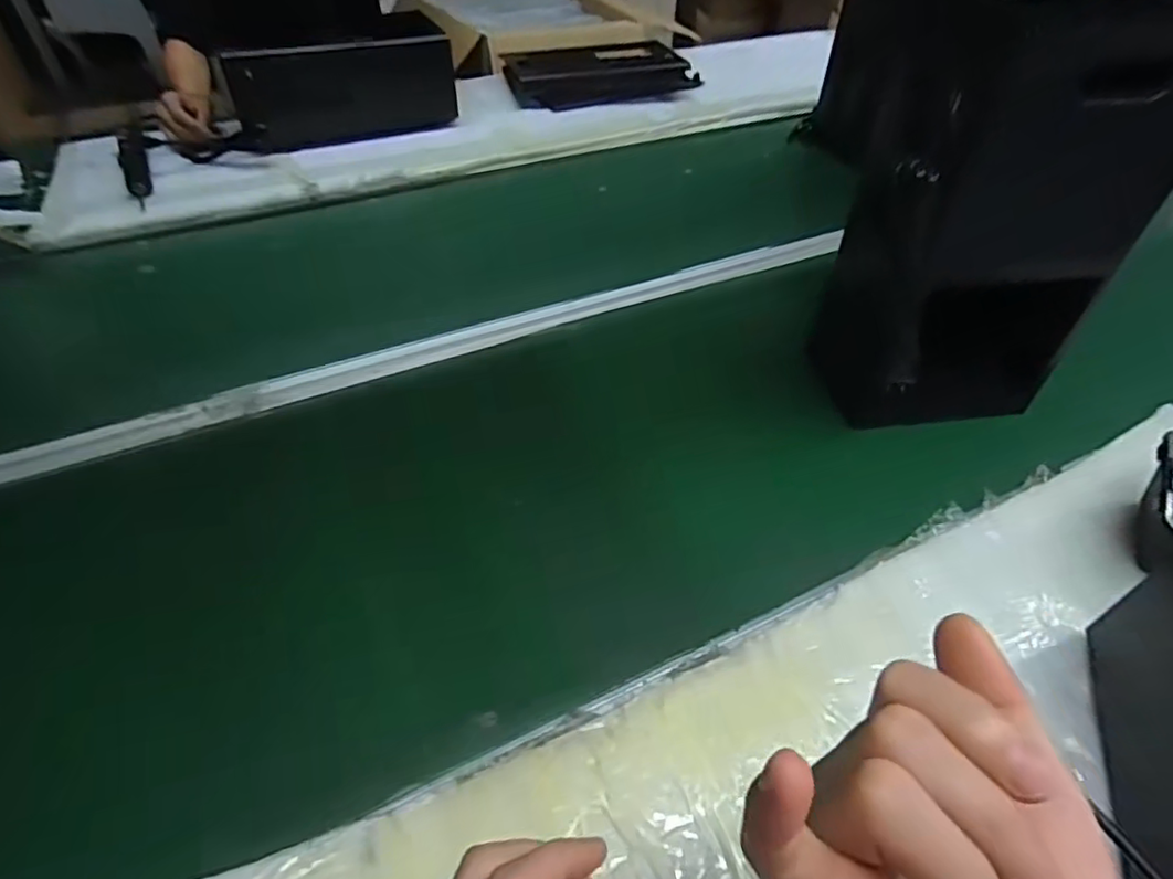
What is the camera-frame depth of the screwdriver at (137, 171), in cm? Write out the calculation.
Opposite edges: (132, 125), (144, 208)
Actual size across the view ≈ 12.6 cm
Size in the image = √((144 - 132)² + (208 - 125)²) = 84 px
Focal length ≈ 650 px
Depth = focal length · actual size / size in the image = 650 · 12.6 / 84 = 97.5 cm
